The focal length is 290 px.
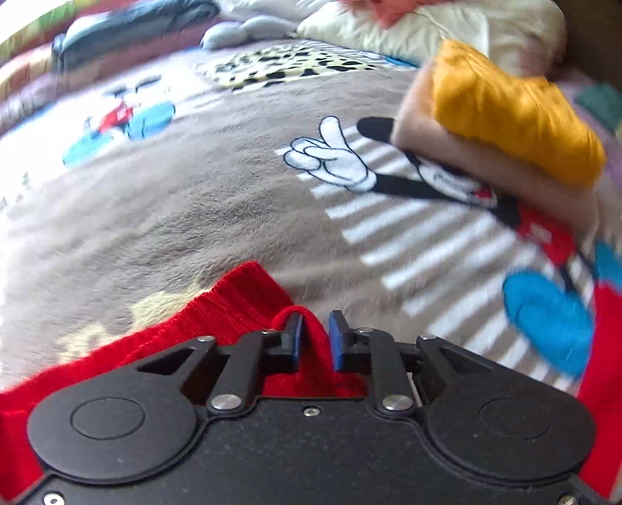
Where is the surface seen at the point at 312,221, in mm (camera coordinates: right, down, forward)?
(0, -22, 221)

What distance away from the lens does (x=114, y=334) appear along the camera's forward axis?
0.516ft

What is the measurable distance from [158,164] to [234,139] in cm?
9.5

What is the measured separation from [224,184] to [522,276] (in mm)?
268

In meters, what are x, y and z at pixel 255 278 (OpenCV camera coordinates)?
(-0.035, 0.017, 0.171)

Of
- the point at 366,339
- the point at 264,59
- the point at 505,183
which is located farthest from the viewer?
the point at 264,59

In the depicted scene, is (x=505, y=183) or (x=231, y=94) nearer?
(x=505, y=183)

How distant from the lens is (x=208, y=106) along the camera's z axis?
0.401m

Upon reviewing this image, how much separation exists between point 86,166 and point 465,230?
0.480 metres

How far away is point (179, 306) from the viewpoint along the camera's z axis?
174mm

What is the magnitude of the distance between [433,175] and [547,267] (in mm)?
141

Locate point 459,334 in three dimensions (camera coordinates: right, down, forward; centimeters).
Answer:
(9.0, 5.2, 15.6)

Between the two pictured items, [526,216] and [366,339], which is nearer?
[366,339]

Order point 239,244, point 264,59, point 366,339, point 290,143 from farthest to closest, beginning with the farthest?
point 264,59
point 290,143
point 239,244
point 366,339

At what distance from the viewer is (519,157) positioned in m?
0.219

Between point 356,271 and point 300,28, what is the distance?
0.874 metres

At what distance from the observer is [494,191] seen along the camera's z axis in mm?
247

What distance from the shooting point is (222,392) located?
0.062 metres

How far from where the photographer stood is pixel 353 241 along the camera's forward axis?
207 millimetres

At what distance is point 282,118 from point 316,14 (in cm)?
61.1

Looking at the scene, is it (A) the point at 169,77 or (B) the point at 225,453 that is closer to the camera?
(B) the point at 225,453

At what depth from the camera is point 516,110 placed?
0.189 metres

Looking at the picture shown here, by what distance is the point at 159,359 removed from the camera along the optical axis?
0.247ft
